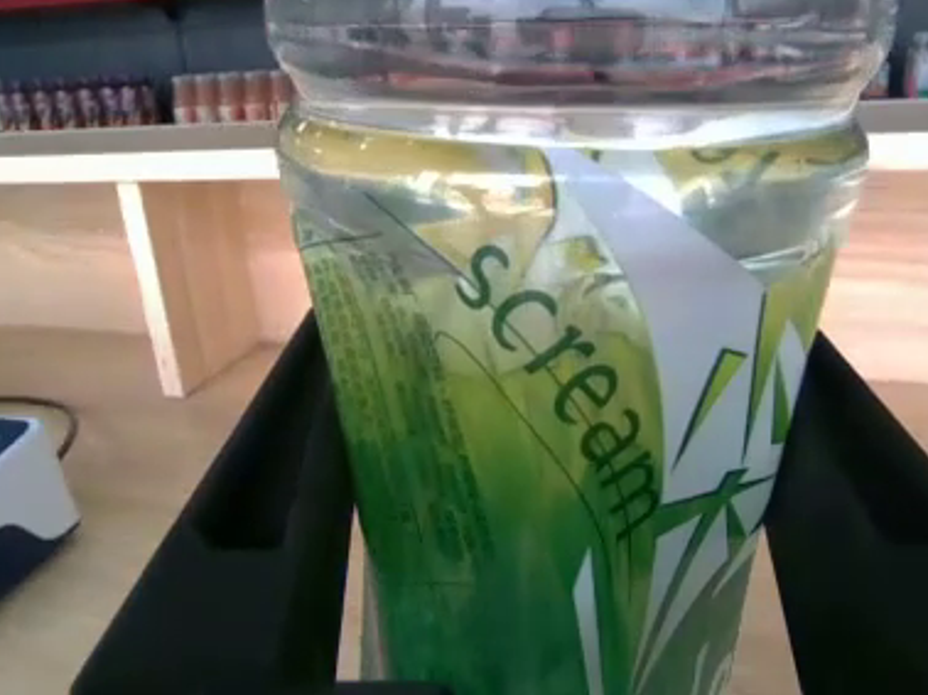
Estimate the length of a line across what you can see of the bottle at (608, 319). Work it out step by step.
Real size ≈ 5.5 cm
Edge pixels: (317, 319), (818, 319)
Size in pixels = 818 − 317 = 501 px
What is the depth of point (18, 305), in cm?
72.2
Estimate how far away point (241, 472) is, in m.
0.087
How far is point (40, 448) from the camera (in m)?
0.398
